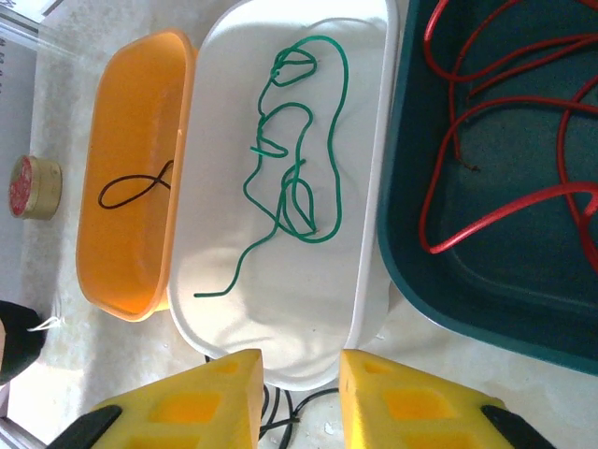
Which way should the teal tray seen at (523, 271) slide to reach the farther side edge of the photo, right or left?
left

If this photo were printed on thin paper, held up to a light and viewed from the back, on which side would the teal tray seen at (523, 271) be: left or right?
left

